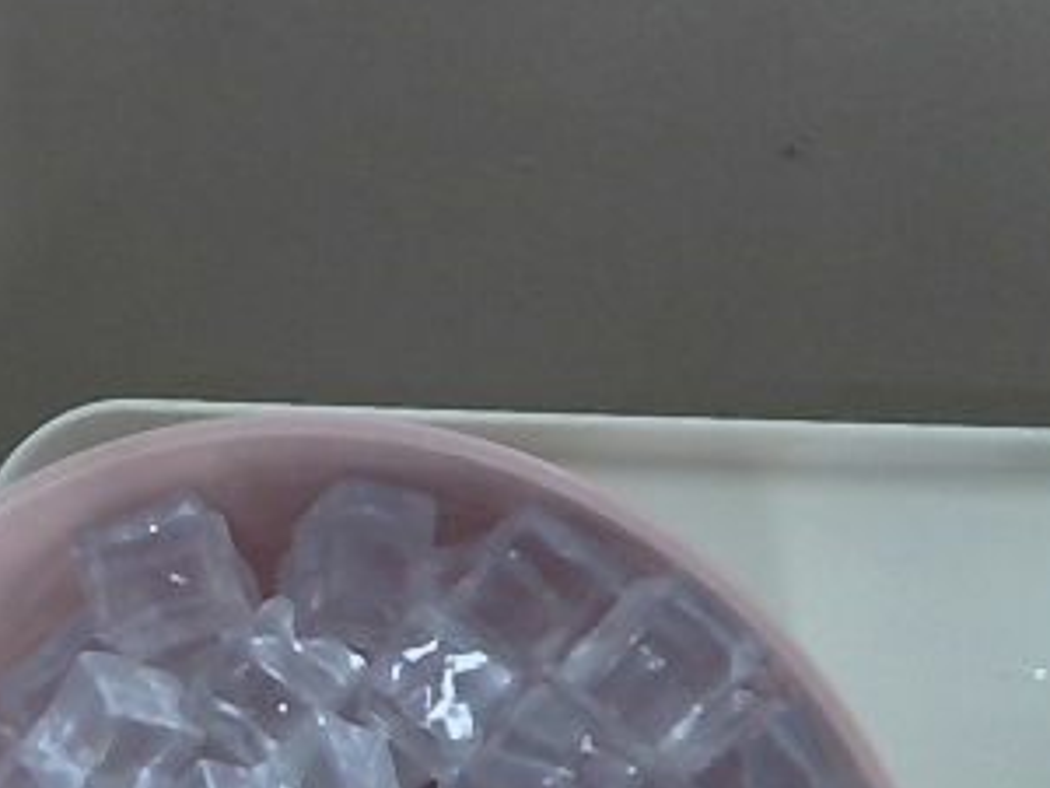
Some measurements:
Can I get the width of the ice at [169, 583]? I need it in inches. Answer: 1.1 in
